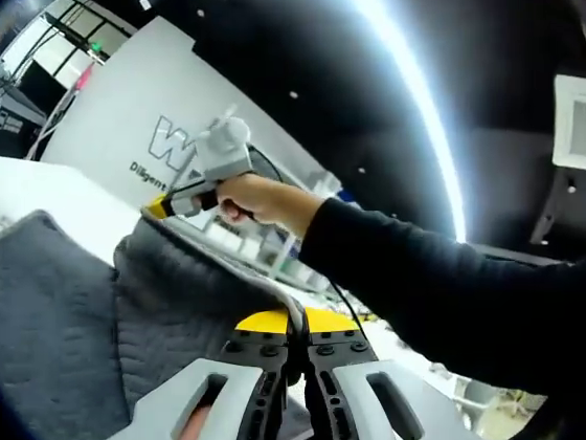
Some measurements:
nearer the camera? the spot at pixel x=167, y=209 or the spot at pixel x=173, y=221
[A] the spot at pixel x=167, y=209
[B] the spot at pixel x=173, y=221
[A] the spot at pixel x=167, y=209
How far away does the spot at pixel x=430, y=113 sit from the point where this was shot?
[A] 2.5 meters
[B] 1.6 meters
[B] 1.6 meters
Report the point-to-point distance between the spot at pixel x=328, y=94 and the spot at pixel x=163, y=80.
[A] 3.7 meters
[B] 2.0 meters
[B] 2.0 meters
